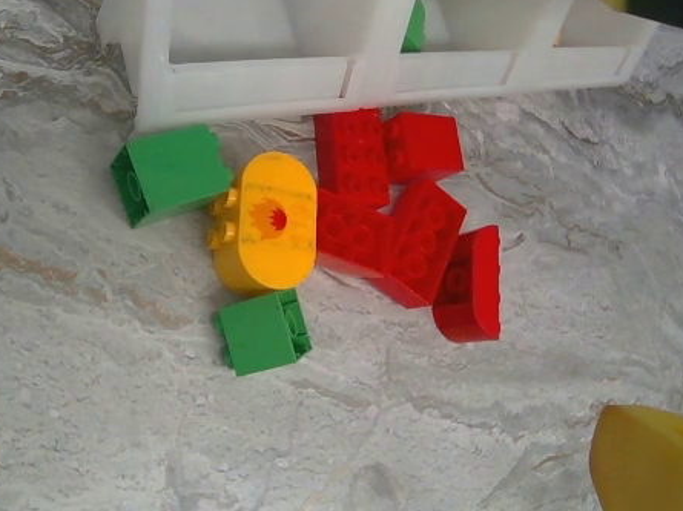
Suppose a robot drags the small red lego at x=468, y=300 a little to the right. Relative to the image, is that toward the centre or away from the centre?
away from the centre
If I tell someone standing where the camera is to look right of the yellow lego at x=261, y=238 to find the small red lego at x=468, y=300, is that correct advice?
yes
